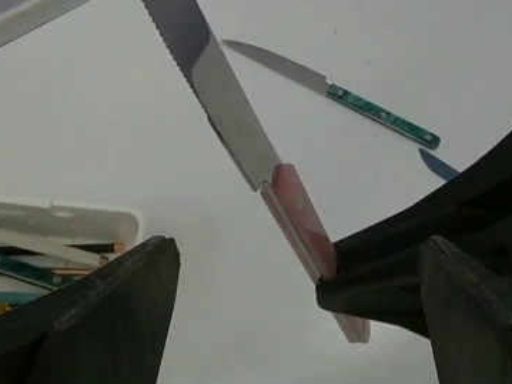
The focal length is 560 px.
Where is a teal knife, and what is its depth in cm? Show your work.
Location: (261, 56)
Endpoints: (233, 40), (438, 143)
Size in the image = √((438 - 233)² + (143 - 40)²) = 229 px
Physical size ≈ 22.5 cm
Depth = focal length × physical size / size in the image = 560 × 22.5 / 229 = 55.0 cm
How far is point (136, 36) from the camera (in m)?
0.550
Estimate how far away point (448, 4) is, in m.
0.597
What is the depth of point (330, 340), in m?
0.424
